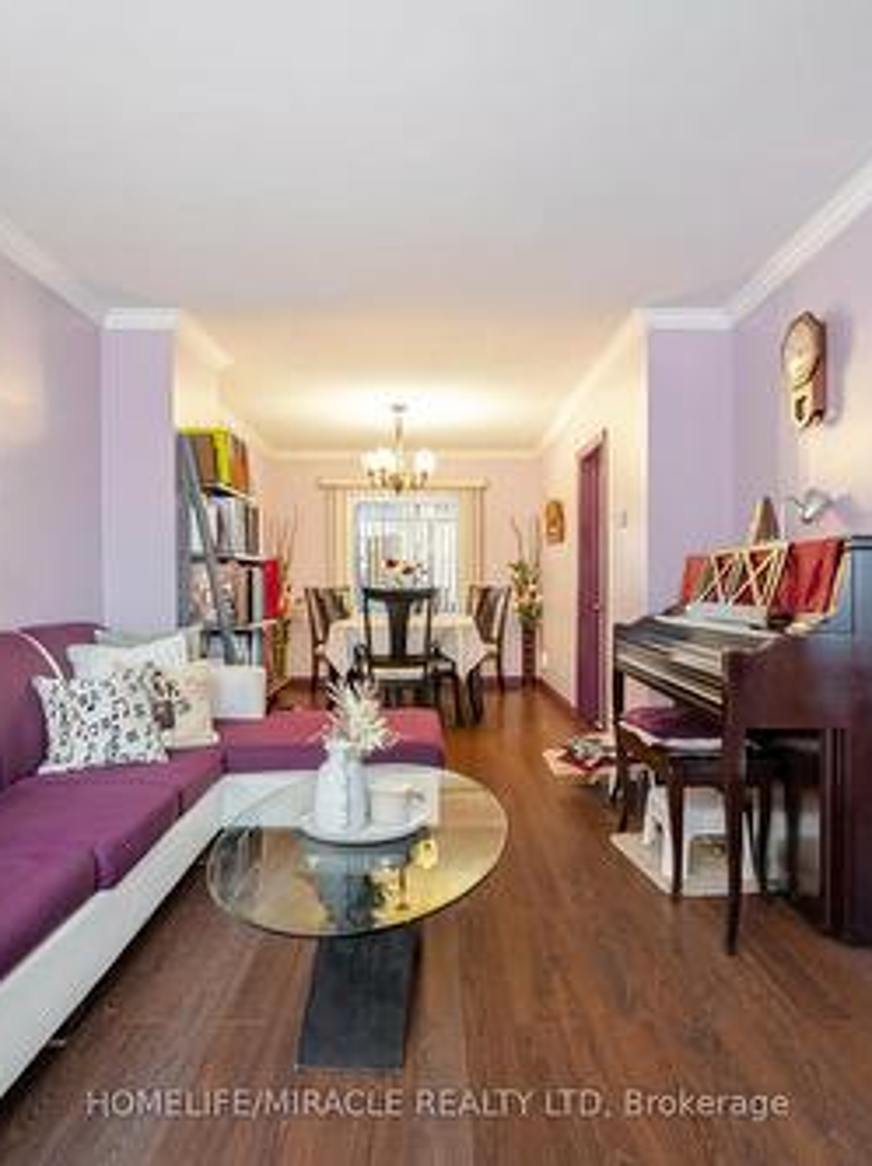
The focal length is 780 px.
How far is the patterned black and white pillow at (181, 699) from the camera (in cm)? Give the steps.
Opposite edges: (183, 663), (183, 749)
Real size ≈ 31.6 cm
Apparent size = 749 - 663 = 86 px
Distance = focal length × real size / apparent size = 780 × 31.6 / 86 = 286.6 cm
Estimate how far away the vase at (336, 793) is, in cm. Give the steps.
Opposite edges: (339, 739), (338, 835)
Real size ≈ 23.1 cm
Apparent size = √((339 - 338)² + (835 - 739)²) = 96 px
Distance = focal length × real size / apparent size = 780 × 23.1 / 96 = 187.7 cm
